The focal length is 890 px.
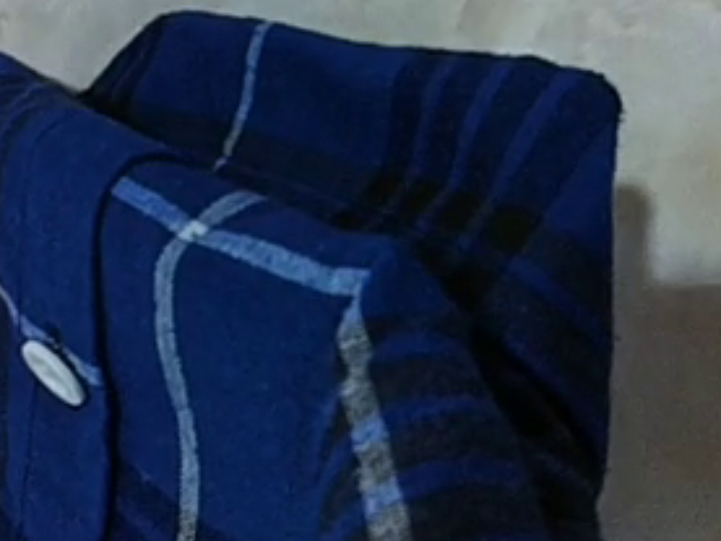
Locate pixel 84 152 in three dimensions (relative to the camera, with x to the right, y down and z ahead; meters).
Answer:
(-0.044, -0.018, 0.136)

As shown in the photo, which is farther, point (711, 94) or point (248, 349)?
point (711, 94)

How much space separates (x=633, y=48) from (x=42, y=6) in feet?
0.55

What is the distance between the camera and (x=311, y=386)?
0.340 ft

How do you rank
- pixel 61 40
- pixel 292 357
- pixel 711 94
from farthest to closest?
pixel 61 40 > pixel 711 94 > pixel 292 357

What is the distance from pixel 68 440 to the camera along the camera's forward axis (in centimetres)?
14.4

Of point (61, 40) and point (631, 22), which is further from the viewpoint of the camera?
point (61, 40)

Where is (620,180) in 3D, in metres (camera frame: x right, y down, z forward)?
(0.062, -0.021, 0.205)

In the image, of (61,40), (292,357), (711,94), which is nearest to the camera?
(292,357)

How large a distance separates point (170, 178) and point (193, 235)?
0.044ft

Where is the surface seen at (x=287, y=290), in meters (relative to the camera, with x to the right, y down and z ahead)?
(-0.009, 0.002, 0.106)

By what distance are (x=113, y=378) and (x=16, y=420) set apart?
35mm

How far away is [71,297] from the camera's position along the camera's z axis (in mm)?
137

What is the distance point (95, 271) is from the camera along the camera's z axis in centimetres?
13.1

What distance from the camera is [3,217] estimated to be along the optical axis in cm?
15.1

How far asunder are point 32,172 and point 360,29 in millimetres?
106

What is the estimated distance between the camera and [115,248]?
0.420ft

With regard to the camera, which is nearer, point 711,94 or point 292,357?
point 292,357

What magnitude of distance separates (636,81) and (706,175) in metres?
0.03

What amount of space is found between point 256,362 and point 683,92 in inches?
5.48

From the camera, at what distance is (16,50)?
246 millimetres

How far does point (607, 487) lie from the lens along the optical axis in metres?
0.20

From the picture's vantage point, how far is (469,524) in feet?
0.26
